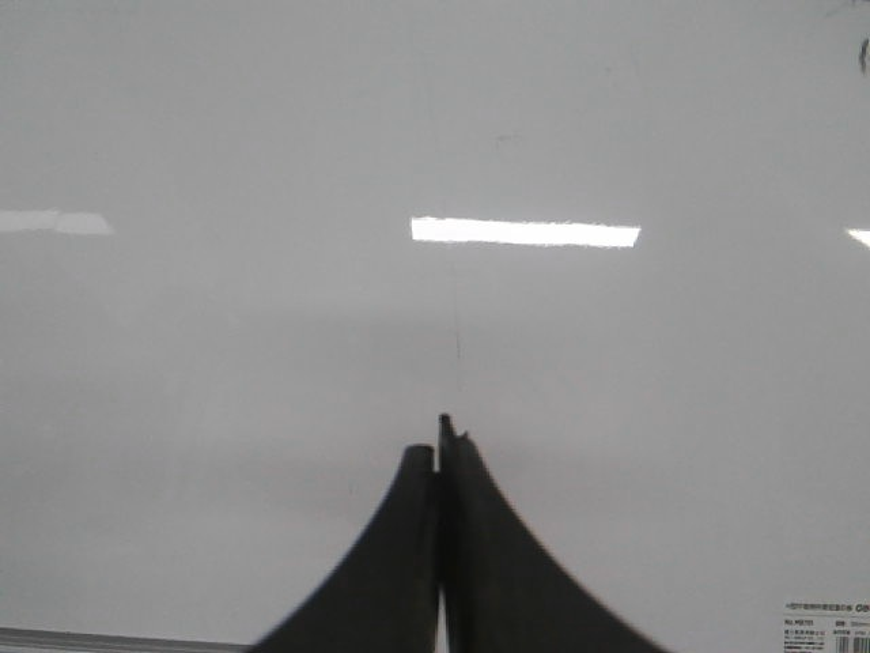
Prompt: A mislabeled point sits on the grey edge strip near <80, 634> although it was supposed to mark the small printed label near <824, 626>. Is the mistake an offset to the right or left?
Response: left

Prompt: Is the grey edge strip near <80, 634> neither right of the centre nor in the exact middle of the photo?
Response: yes

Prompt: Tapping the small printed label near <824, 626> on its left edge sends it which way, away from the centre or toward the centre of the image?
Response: away from the centre

